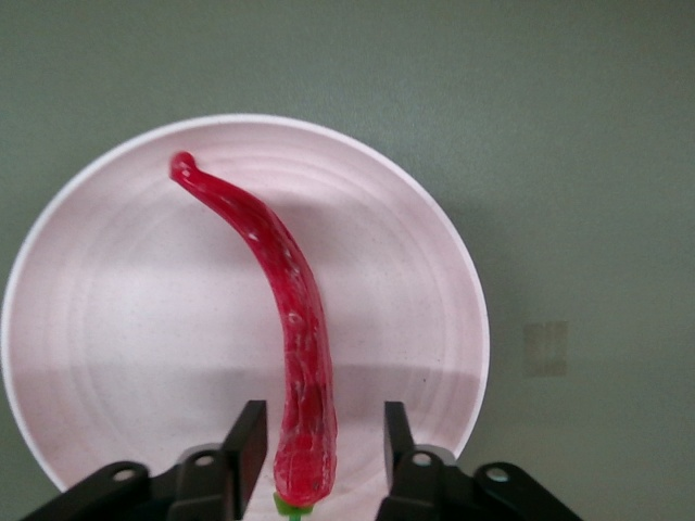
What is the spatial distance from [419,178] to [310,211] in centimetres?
5.2

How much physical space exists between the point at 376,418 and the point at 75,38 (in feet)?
0.695

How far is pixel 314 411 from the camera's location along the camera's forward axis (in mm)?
173

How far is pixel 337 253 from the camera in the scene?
0.618 feet

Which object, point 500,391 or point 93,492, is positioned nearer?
point 93,492

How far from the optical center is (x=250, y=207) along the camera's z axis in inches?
6.43

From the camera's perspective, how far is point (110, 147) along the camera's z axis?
18.1 centimetres

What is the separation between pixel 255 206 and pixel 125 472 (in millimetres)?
98

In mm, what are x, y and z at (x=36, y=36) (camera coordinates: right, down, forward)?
(-129, -94, 172)

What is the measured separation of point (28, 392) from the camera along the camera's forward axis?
172mm

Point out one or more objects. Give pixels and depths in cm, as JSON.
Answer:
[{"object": "plate", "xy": [119, 315], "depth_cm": 18.5}, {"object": "thin curved red chili pepper", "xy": [304, 328], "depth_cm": 16.9}]

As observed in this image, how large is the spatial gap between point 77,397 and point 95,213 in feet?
0.272

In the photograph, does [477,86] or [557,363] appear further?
[557,363]

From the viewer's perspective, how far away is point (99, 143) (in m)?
0.180

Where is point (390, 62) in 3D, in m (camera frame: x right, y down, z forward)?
(0.017, -0.088, 0.182)

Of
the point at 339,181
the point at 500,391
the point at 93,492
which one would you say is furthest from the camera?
the point at 500,391

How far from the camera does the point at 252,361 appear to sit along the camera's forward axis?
7.65 inches

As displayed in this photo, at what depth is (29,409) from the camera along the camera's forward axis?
0.172 meters
